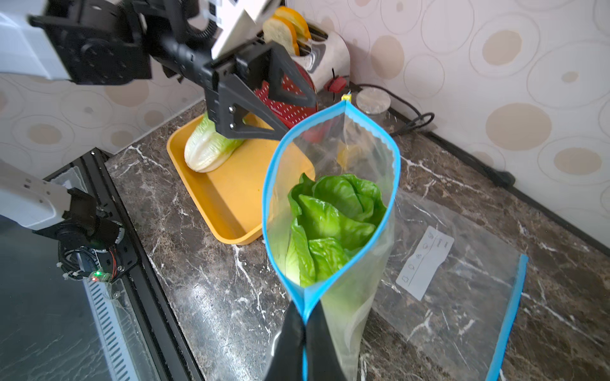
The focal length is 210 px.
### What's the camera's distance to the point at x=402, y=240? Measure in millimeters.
Close to 457 millimeters.

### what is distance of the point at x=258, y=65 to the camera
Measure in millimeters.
Around 252 millimeters.

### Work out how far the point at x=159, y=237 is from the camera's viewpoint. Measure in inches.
The point at x=159, y=237 sits about 19.9 inches away.

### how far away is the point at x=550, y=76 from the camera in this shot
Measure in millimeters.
Its depth is about 371 millimeters.

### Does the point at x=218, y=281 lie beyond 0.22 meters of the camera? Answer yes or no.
yes

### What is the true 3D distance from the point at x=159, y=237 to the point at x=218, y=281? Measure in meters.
The distance is about 0.187 meters.

